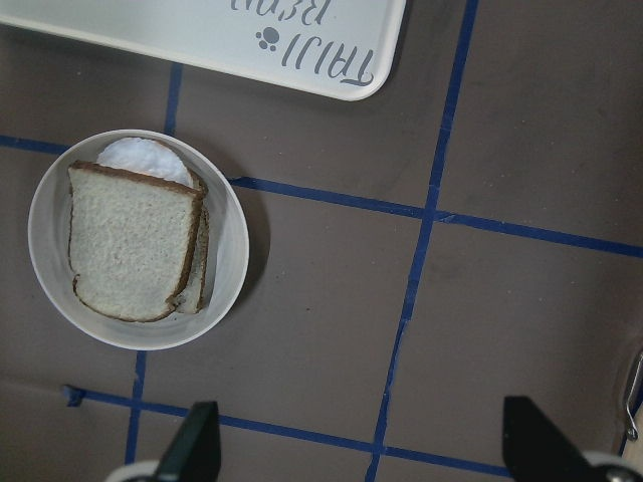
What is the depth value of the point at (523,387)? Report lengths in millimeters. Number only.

448

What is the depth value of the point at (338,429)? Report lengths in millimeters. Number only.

462

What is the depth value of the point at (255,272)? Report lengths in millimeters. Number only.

443

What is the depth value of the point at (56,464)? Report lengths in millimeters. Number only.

483

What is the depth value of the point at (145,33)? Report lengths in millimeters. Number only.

408

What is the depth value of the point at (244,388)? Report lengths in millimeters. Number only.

461

